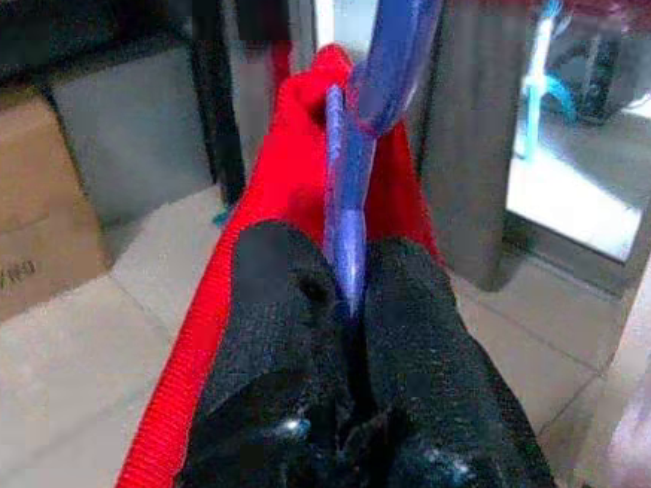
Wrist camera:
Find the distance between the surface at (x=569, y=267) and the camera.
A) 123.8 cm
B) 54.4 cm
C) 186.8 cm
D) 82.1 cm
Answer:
A
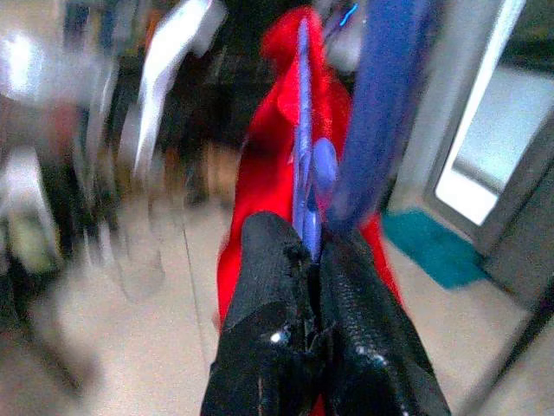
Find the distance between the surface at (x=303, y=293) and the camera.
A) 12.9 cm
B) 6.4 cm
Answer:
B
